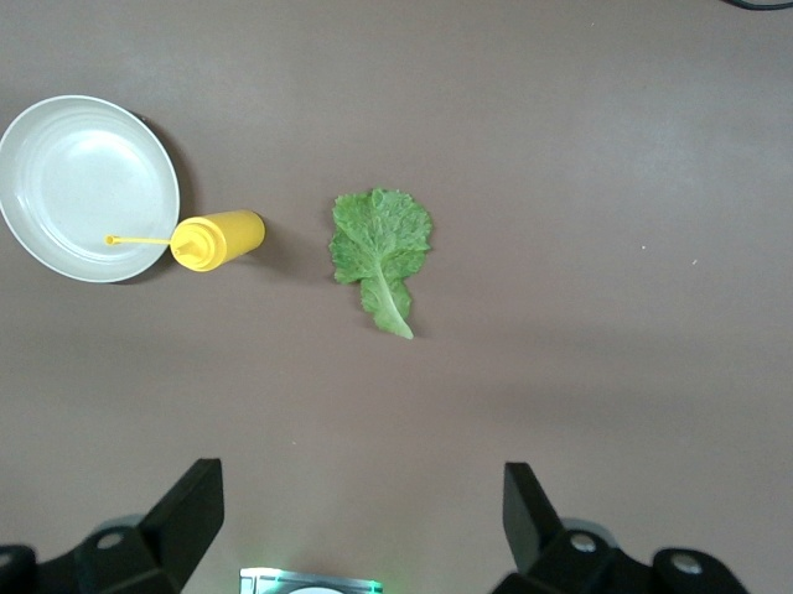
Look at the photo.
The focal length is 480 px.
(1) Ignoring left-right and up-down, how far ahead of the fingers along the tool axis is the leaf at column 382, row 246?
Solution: Around 384 millimetres forward.
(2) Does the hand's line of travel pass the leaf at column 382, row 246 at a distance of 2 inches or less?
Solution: no
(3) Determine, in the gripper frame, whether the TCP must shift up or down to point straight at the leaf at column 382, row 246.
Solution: The gripper should go up.
